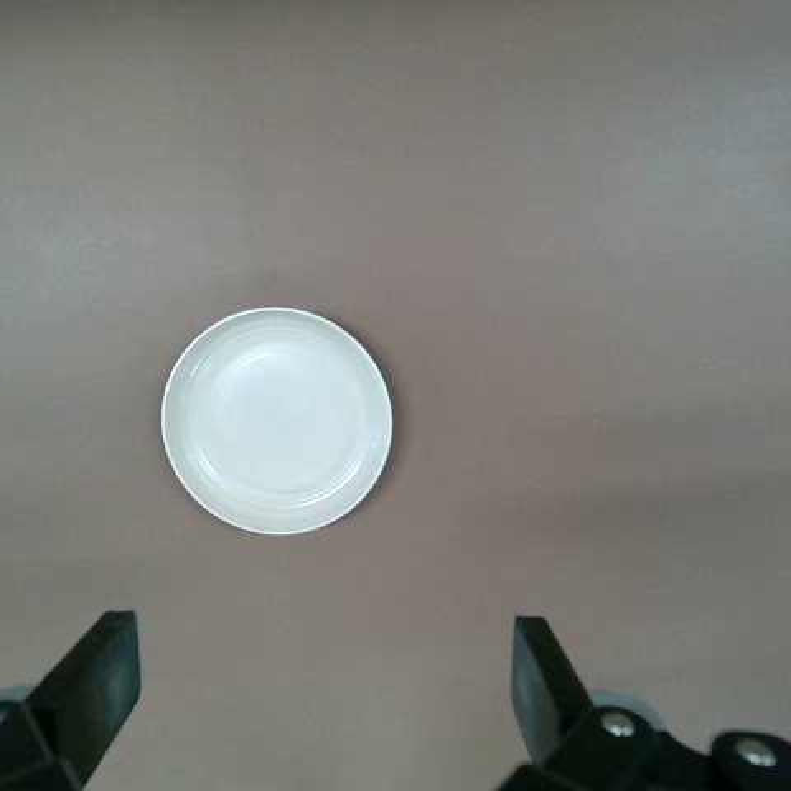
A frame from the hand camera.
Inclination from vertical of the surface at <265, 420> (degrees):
89
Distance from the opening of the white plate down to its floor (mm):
16
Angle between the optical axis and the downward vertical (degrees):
8
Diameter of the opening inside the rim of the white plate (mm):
187
